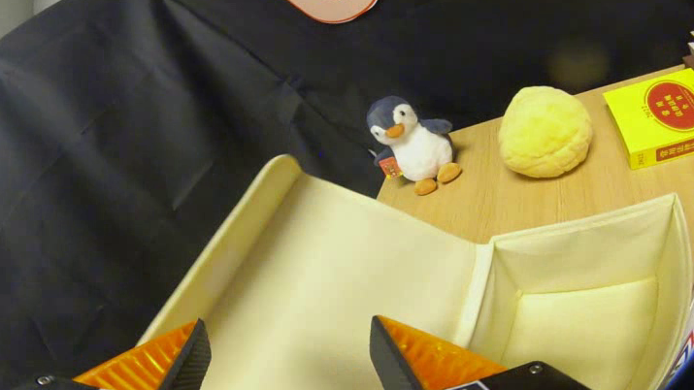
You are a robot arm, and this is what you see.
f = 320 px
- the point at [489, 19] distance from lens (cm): 51.9
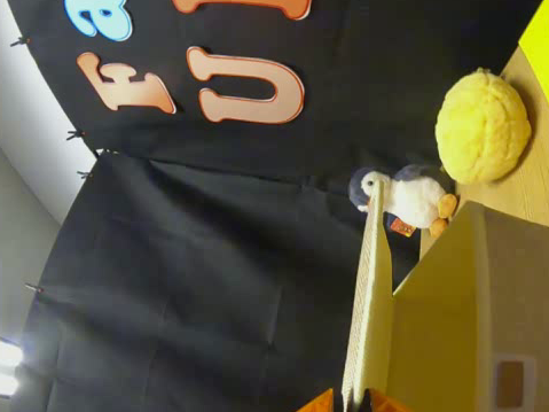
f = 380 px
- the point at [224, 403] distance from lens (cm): 91.6
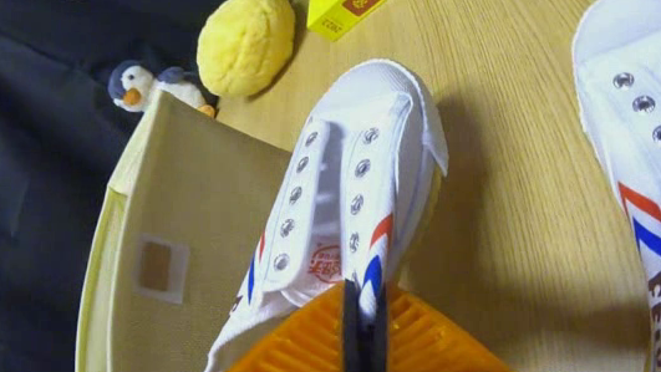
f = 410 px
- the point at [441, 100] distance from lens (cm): 27.9
